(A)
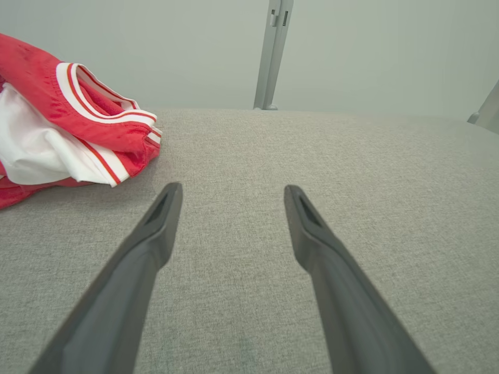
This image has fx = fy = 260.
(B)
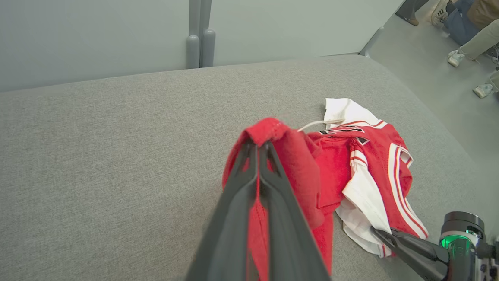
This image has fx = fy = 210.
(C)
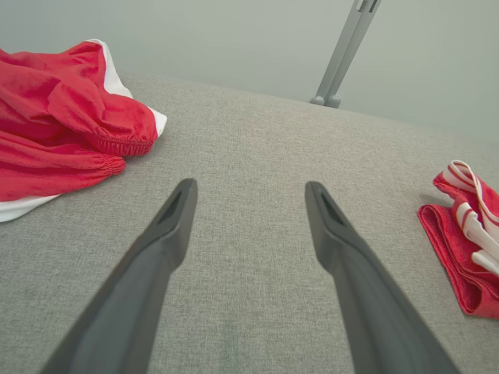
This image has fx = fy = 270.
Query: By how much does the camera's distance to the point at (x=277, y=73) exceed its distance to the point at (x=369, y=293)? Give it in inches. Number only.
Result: 24.4
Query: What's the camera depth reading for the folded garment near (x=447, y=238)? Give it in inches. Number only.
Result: 10.2
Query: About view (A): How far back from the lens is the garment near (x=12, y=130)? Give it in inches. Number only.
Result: 6.8
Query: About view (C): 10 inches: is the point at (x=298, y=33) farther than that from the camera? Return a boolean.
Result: True
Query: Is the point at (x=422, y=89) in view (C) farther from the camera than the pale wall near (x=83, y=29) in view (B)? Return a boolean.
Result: True
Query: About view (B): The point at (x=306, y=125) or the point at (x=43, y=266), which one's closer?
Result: point at (x=43, y=266)
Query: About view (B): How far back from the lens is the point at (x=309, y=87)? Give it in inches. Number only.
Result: 16.1
